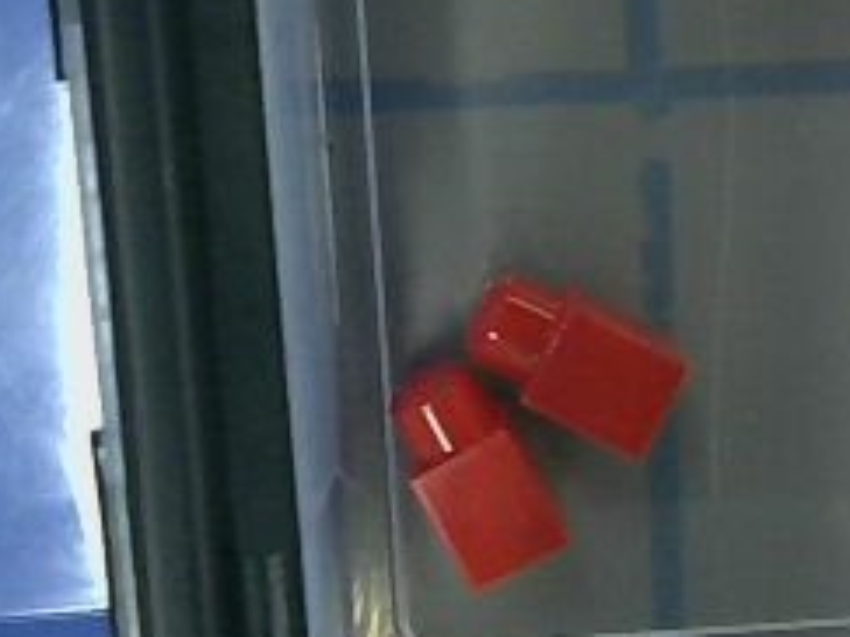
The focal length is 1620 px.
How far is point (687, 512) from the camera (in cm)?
47.8
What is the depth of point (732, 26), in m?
0.462
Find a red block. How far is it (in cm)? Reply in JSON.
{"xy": [596, 372], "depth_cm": 43.4}
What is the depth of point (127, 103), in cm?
28.7
